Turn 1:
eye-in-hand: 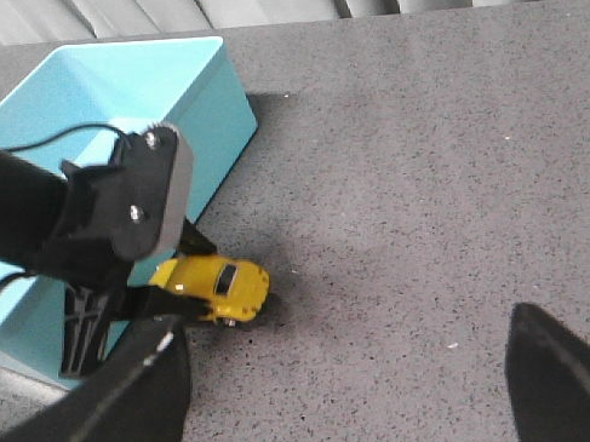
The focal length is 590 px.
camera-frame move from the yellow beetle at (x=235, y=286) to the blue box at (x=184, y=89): 6.0 cm left, 15.5 cm up and 8.9 cm forward
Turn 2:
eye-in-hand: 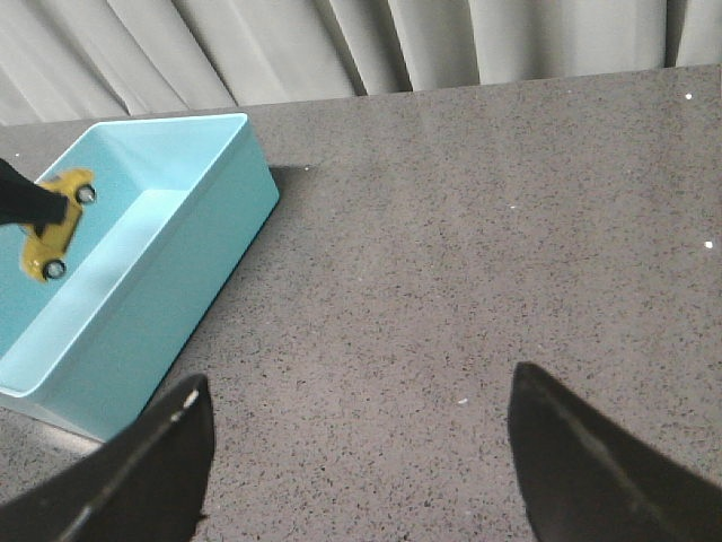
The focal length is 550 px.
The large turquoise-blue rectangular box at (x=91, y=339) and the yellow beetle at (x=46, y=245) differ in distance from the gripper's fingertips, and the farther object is the yellow beetle.
